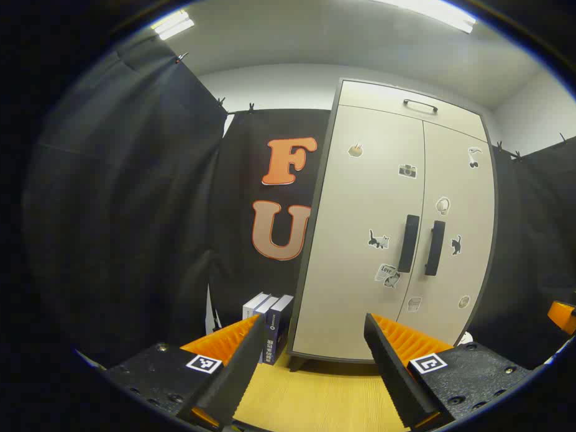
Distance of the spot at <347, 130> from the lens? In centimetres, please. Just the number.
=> 48
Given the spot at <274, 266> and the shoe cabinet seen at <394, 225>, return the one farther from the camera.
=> spot at <274, 266>
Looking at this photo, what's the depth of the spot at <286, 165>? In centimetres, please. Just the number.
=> 103
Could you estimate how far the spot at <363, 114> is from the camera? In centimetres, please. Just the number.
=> 47
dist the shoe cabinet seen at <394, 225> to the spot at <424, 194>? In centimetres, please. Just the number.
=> 13
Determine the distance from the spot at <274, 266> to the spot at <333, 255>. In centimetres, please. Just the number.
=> 63
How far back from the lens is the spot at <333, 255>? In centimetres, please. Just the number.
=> 46
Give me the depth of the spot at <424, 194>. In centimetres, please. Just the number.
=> 43
